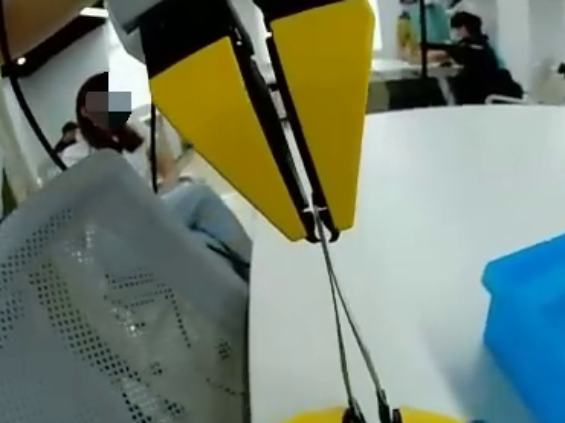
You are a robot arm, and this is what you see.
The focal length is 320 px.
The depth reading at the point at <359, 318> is 18.9 centimeters.
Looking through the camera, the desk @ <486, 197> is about 27.5 centimeters away.
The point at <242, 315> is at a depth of 23.2 centimeters.
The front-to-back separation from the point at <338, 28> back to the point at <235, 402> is 13.2 centimeters.
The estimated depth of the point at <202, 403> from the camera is 17.5 centimeters.
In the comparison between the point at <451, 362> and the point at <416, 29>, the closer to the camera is the point at <451, 362>.
